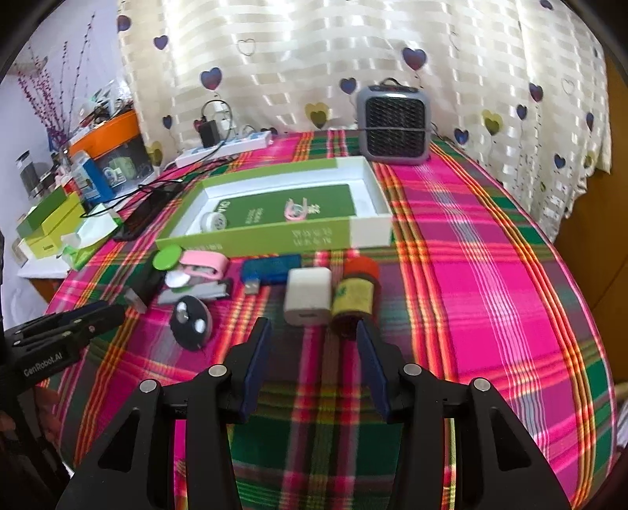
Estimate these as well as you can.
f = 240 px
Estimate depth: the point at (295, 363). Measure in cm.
about 15 centimeters
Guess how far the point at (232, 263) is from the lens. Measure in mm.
about 229 millimeters
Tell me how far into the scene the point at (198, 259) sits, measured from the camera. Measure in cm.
about 21 centimeters
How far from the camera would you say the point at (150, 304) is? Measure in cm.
about 20 centimeters
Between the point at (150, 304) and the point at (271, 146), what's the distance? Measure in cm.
about 44 centimeters
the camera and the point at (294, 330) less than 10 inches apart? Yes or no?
yes
